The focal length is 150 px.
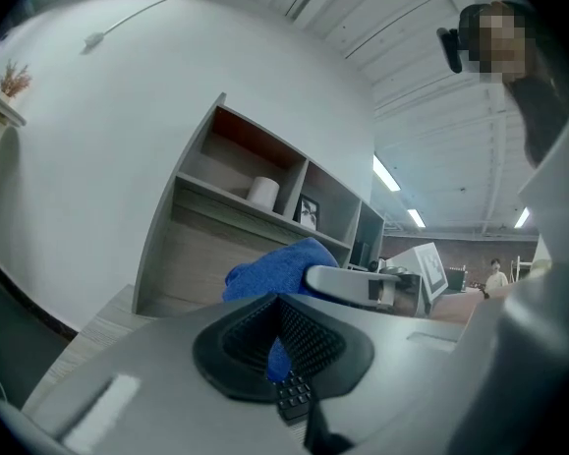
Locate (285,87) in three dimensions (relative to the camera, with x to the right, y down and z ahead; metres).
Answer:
(0.015, -0.719, 0.587)

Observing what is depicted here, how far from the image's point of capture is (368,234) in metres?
0.77

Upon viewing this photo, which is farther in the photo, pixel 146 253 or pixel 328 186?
pixel 328 186

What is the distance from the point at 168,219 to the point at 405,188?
3910 mm

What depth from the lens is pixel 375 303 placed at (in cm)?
12.4

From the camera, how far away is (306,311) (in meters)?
0.09

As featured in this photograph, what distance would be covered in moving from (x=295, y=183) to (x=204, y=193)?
10.41 inches

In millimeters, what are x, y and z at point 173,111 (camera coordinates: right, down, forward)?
(-392, -415, 359)

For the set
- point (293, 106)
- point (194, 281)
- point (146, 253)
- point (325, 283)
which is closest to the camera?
point (325, 283)

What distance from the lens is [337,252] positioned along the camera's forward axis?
607 mm

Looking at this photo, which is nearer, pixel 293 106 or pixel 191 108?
pixel 191 108

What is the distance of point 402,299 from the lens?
0.13 metres

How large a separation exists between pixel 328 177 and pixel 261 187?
25.5cm

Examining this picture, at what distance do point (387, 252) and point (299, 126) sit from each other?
19.596ft

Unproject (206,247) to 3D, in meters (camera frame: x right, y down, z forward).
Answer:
(-0.240, 0.063, 0.423)

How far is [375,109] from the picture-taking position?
145.9 centimetres

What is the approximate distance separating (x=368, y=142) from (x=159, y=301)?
1.44 m

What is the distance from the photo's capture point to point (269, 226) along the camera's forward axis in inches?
19.99

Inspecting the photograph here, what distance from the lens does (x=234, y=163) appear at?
0.45 metres

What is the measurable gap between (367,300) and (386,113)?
2418 mm

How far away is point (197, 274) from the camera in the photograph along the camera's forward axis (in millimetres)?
407

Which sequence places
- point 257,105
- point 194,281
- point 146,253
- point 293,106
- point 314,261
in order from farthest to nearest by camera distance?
1. point 293,106
2. point 257,105
3. point 194,281
4. point 146,253
5. point 314,261

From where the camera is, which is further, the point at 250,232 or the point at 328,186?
the point at 328,186
